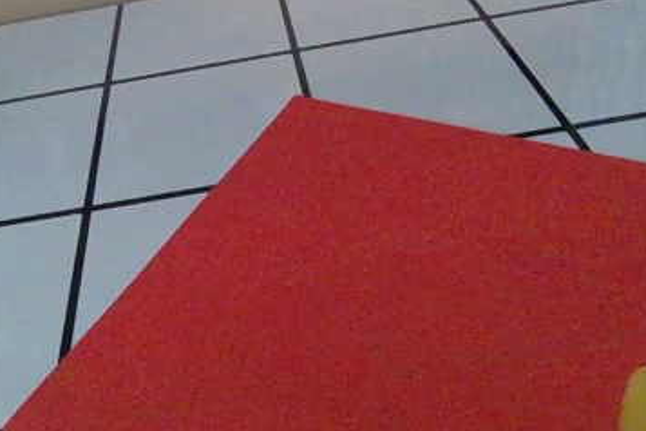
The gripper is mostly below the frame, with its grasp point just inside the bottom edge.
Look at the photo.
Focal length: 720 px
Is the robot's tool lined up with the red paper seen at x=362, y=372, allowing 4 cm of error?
nope
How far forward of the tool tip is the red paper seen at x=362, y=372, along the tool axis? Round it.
9 cm forward.
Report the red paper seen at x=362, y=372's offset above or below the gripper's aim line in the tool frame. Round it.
8 cm down.
